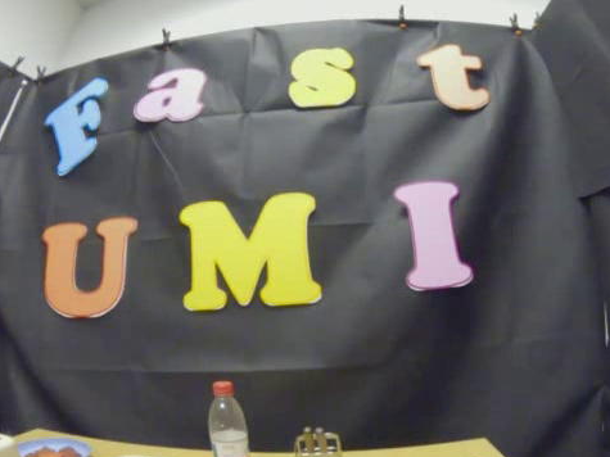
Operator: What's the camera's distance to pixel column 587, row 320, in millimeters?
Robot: 833
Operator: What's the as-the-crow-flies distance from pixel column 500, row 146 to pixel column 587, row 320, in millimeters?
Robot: 579
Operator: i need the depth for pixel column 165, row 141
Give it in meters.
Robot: 1.157
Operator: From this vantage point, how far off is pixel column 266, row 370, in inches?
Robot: 37.9
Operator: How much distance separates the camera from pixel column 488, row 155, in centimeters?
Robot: 101.5
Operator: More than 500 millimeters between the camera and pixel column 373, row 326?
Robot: yes
